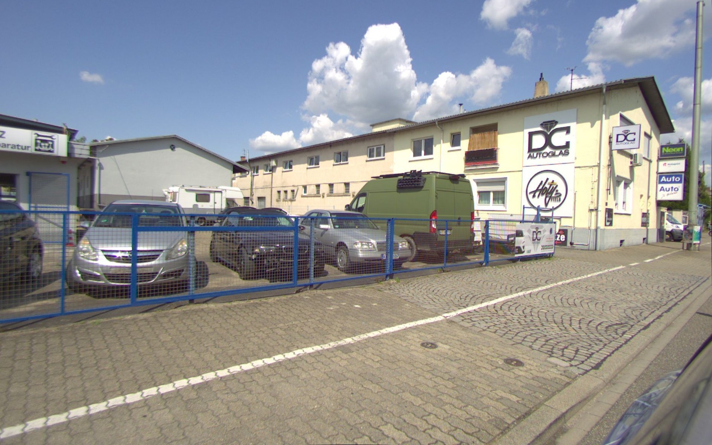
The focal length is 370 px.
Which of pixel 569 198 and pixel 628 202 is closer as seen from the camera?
pixel 569 198

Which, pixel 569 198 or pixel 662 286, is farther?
pixel 569 198

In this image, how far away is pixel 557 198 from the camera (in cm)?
1819

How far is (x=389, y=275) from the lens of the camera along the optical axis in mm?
8249

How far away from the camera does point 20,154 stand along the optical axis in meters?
10.8

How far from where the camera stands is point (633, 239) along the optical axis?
64.1ft

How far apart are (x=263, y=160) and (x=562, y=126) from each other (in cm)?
3161

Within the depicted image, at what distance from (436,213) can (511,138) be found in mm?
12404

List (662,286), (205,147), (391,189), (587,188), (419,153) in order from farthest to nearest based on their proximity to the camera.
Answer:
(205,147) > (419,153) > (587,188) > (391,189) > (662,286)

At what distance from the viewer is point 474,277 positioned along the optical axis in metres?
8.39

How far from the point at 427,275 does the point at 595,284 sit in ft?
11.9

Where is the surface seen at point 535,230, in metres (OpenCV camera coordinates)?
(6.04, 0.37, 12.06)

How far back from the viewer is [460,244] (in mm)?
9385

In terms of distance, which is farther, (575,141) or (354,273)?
(575,141)

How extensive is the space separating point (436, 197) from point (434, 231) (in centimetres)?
90

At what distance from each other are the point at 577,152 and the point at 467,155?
5814 mm

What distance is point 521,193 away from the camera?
64.5ft

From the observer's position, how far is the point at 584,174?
17362 mm

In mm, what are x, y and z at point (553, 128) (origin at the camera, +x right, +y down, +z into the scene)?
(10094, -4296, 18393)

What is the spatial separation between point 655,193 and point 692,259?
34.6ft

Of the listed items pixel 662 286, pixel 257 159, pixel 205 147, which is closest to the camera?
pixel 662 286

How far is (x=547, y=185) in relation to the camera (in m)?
18.6

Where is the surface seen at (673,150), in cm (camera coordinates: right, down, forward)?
(2007, -405, 2291)
